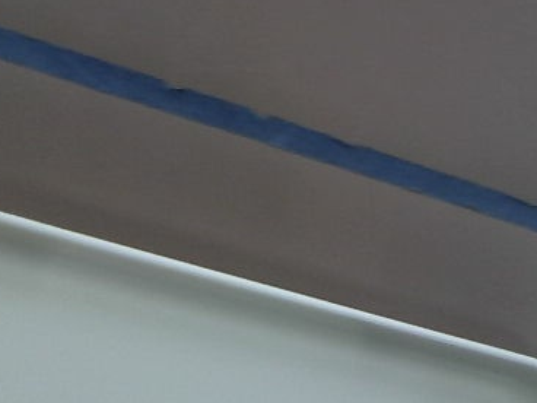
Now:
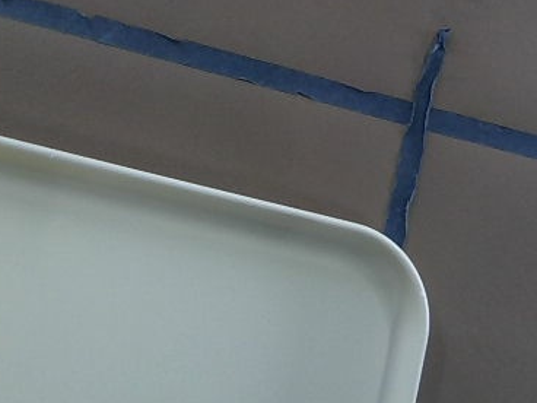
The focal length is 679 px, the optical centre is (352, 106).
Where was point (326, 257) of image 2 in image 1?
[493, 383]
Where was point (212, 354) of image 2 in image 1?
out of view
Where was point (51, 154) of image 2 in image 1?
[232, 276]
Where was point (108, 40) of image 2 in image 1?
[281, 143]
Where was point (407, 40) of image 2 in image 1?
out of view
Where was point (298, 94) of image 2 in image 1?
[468, 207]
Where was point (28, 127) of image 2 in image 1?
[199, 239]
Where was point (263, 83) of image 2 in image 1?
[435, 195]
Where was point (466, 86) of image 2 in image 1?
out of view
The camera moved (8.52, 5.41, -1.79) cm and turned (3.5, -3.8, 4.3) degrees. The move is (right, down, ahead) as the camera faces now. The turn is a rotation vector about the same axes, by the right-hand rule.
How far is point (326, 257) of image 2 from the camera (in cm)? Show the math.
Match in image 1: (493, 383)
Lens distortion: small
With the camera's turn undone = (493, 383) rotated by (-3.5, 3.8, -4.3) degrees = (568, 424)
Parallax in x = 568 − 326 = 242 px
Pixels from centre = 568 − 352 = 216 px
Depth = (focal length × move right − pixels from centre × move ahead) / parallax = (679 × 8.52 − 216 × (-1.79)) / 242 = (5785.08 − (-386.64)) / 242 = 6171.72 / 242 = 25.5 cm
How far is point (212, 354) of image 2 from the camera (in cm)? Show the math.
Match in image 1: out of view, so can't triangulate
Depth ≈ 24.1 cm
